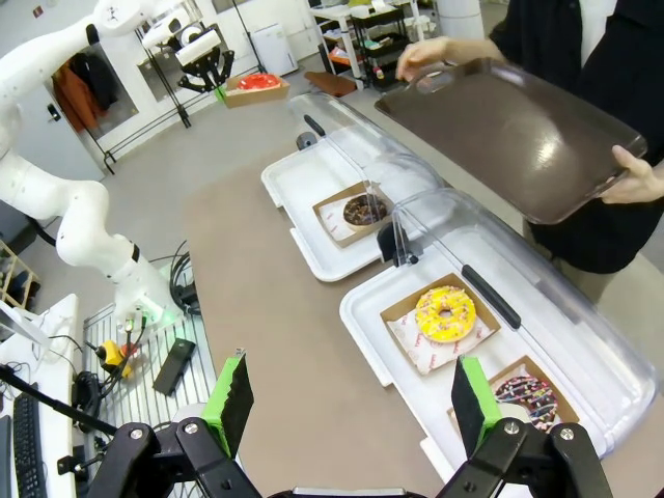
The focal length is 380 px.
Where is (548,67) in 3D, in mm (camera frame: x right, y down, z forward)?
(349, -308, 485)

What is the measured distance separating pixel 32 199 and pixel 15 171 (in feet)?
0.253

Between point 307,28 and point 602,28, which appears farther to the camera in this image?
point 307,28

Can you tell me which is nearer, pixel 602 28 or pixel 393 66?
pixel 602 28

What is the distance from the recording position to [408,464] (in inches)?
18.12

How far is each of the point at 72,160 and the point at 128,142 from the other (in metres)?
0.732

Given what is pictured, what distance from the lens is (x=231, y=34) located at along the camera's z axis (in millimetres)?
3418

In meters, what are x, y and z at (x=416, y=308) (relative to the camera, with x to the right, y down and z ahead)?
(0.132, 0.079, 0.581)

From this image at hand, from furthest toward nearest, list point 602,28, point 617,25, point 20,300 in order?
point 20,300, point 602,28, point 617,25

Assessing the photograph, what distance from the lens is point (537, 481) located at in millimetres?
84

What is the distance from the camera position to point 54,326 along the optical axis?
0.983m

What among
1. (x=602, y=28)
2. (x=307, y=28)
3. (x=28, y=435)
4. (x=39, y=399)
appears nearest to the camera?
(x=602, y=28)

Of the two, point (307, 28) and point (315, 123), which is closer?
point (315, 123)

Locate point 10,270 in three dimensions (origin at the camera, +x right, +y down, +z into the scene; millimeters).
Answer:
(-2717, 101, 2344)

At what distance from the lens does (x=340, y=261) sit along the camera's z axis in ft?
2.334

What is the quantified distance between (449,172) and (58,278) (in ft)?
10.611

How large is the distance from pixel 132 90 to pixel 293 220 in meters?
3.713

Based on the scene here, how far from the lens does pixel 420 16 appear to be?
2.728 metres

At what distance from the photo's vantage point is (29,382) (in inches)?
33.74

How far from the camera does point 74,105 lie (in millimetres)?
2929

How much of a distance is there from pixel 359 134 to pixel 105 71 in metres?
3.574

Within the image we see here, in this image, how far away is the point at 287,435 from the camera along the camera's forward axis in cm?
53.6

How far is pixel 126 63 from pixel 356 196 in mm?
3730
